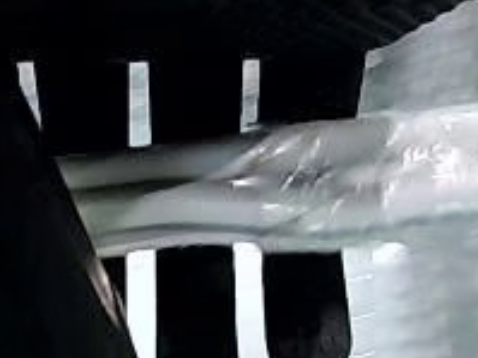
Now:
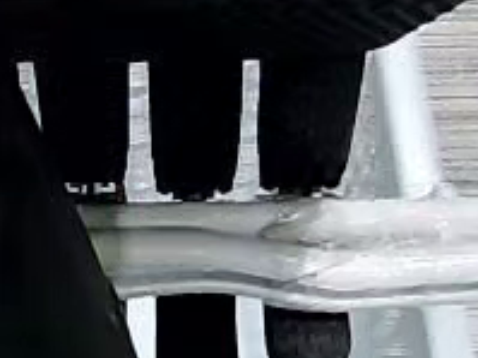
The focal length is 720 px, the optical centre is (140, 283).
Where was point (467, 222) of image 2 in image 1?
moved
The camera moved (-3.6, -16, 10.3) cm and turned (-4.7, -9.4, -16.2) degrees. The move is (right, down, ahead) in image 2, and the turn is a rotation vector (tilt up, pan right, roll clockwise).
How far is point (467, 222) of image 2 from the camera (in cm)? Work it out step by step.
Match in image 1: it moved, so can't triangulate
Estimated depth ≈ 9.3 cm
